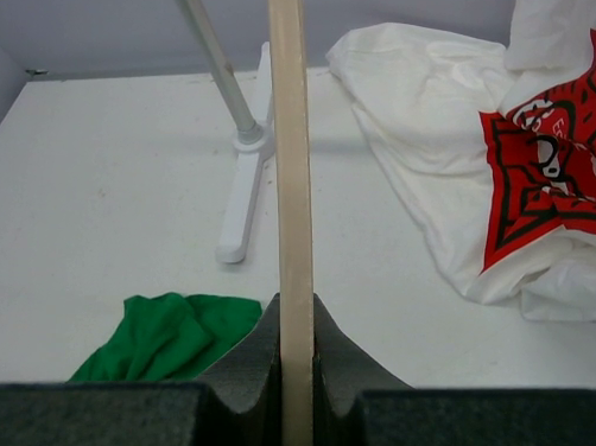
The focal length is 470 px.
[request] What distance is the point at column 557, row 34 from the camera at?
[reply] 47.7 cm
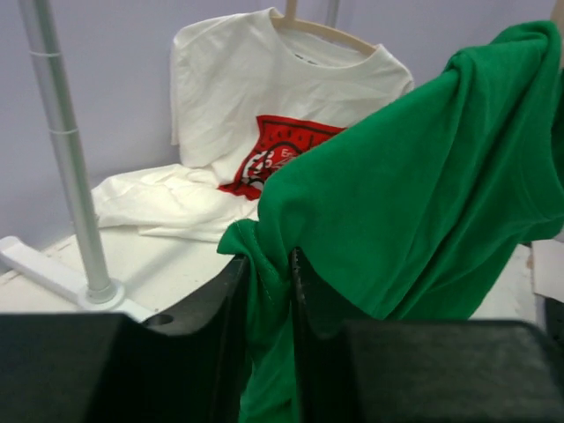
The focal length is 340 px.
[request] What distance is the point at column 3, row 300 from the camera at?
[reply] 44.2 cm
